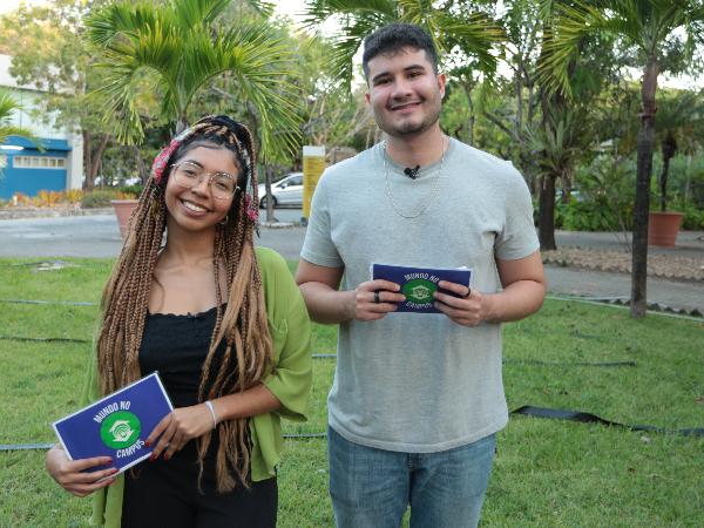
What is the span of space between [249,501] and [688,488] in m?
2.94

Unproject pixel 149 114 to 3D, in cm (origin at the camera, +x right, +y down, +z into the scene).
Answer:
(-561, -415, 1949)

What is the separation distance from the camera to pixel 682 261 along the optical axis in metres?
13.8

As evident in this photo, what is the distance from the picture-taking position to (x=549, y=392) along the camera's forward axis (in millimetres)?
5568

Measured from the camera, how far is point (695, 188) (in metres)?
29.8

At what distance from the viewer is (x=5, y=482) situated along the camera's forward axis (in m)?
3.87

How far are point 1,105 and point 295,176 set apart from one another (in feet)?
69.2

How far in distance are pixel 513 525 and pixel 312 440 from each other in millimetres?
1489

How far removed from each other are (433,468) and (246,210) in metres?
0.96

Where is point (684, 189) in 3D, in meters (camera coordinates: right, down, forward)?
(15.42, -3.45, 31.74)

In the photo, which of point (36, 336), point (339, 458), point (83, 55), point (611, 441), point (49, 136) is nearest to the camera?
point (339, 458)

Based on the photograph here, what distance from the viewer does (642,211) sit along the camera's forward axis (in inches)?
319

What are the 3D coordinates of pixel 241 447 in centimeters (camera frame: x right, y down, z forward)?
(-33, 54, 206)

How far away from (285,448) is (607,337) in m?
4.42

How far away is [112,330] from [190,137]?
0.62 metres

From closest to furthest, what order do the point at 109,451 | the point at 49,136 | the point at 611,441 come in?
the point at 109,451
the point at 611,441
the point at 49,136

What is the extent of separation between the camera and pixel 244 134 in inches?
87.8

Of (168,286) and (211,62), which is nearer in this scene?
(168,286)

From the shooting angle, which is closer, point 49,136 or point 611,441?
point 611,441

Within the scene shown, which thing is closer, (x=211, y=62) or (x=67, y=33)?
(x=211, y=62)

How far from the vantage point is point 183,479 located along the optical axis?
6.63 feet

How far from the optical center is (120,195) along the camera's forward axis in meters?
28.8

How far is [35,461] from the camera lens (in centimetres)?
415
